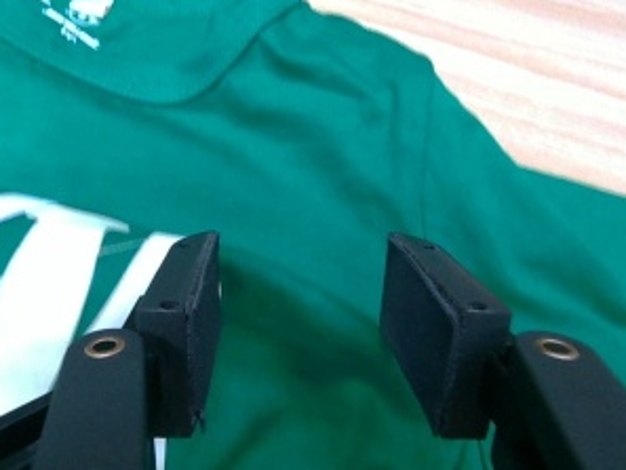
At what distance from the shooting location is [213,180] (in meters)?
0.145

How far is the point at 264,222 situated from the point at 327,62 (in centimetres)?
7.1

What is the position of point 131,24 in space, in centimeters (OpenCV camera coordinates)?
(-7.2, -8.4, 17.5)

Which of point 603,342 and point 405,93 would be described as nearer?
point 603,342

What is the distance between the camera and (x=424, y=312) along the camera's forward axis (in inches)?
3.27

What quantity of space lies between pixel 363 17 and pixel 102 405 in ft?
0.618

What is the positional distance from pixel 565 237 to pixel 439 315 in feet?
0.303

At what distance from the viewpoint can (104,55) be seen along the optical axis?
163 mm

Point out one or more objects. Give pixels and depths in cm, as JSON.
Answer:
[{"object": "flat T-shirt", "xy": [291, 121], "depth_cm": 15.7}]

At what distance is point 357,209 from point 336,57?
66mm

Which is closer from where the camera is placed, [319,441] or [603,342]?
[319,441]

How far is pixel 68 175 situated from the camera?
13.9 centimetres

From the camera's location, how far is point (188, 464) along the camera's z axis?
88 mm

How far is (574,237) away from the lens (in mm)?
150

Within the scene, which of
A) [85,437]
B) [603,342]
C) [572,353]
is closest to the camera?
[85,437]

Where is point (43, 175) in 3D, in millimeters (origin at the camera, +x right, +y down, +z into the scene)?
(-86, -19, 138)

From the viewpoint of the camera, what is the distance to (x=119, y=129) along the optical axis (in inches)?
5.87

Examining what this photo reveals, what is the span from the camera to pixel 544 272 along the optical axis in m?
0.144
